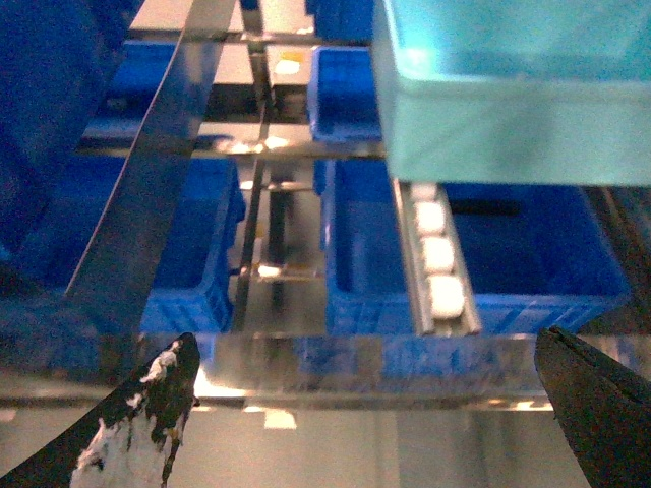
The scene depth at point (x=551, y=361) is 4 inches.
In this photo, of point (x=565, y=389) and point (x=353, y=318), the more distant one is point (x=353, y=318).
The nearer to the camera, of point (x=137, y=156) and point (x=612, y=462), is point (x=612, y=462).
As the crow flies, point (x=565, y=389) to point (x=195, y=372) is 3 inches.
The estimated depth of point (x=509, y=172) from the camera is 14 inches.
